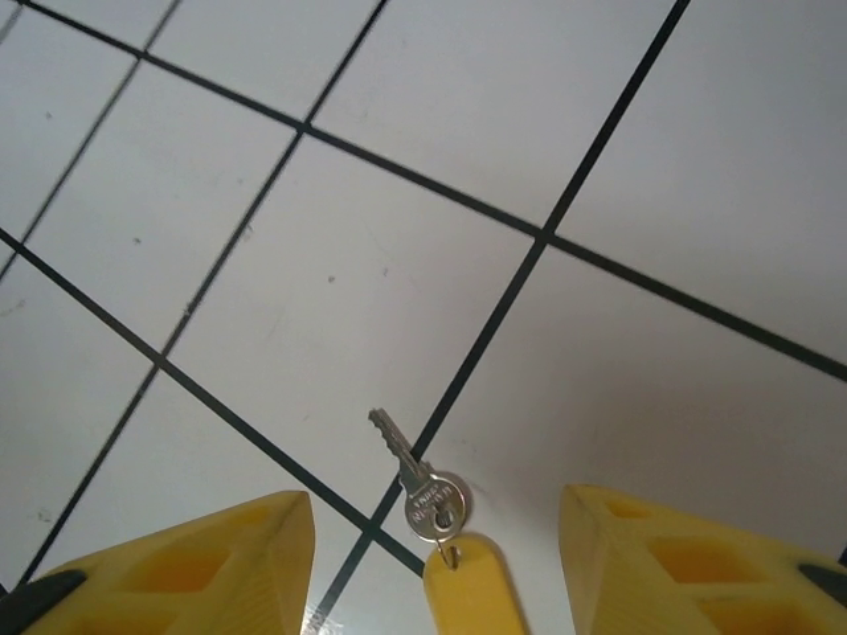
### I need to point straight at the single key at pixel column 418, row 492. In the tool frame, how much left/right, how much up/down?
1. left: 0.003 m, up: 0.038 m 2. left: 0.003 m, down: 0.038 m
2. left: 0.003 m, down: 0.038 m

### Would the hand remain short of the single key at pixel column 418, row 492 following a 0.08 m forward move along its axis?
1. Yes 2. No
2. No

